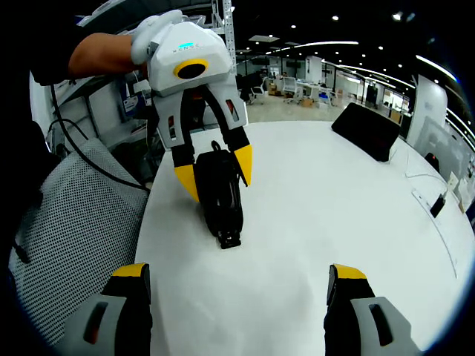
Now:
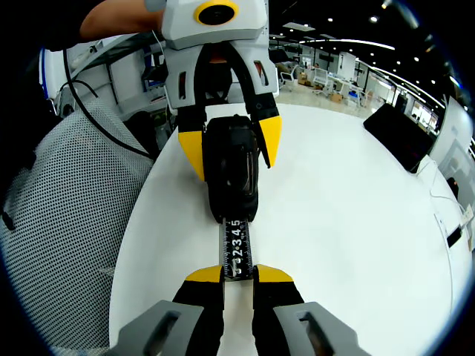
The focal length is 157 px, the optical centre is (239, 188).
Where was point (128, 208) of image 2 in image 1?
[131, 236]
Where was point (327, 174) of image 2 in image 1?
[300, 181]
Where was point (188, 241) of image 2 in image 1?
[193, 254]
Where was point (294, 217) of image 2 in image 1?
[275, 221]
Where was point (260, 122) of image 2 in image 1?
[235, 152]
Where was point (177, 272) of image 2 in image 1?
[187, 281]
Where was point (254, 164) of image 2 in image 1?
[235, 187]
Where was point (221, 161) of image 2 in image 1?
[210, 186]
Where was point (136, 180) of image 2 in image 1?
[134, 210]
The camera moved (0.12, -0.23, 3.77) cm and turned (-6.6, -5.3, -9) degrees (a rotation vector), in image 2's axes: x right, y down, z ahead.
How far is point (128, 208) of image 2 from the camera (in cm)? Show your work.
Match in image 1: (131, 236)
Lens distortion: too large to triangulate
Depth ~ 19.4 cm
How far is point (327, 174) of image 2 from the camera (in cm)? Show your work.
Match in image 1: (300, 181)
Lens distortion: too large to triangulate
Depth ~ 20.5 cm
